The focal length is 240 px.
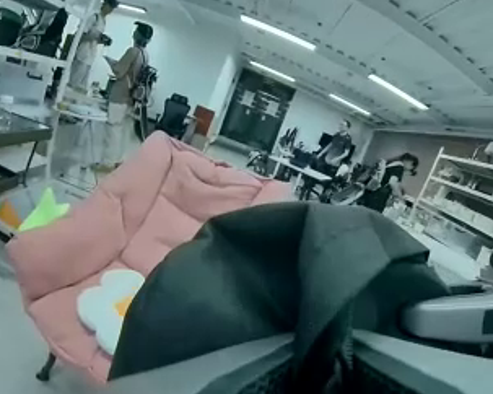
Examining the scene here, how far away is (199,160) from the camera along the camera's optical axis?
1.029 metres

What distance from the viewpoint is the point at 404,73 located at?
3.474 meters

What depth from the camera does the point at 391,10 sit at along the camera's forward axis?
206.1 centimetres

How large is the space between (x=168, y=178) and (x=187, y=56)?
5.253 metres

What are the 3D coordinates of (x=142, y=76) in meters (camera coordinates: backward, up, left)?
(-2.623, 1.313, 1.189)

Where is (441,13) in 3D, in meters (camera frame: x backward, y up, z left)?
(-1.704, 2.013, -1.876)

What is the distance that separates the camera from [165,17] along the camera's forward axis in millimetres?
4968

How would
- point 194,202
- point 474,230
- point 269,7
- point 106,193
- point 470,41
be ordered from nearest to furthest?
point 106,193
point 194,202
point 470,41
point 474,230
point 269,7

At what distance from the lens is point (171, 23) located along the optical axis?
5.016 metres

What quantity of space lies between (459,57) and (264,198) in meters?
3.240

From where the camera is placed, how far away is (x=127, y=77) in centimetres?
255.2

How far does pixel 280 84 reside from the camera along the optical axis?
541.5 cm

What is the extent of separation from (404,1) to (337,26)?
4.710 ft

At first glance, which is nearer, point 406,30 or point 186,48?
point 406,30

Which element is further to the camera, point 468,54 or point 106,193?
point 468,54

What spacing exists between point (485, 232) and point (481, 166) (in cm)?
100.9

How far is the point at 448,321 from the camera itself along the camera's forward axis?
11.5 centimetres
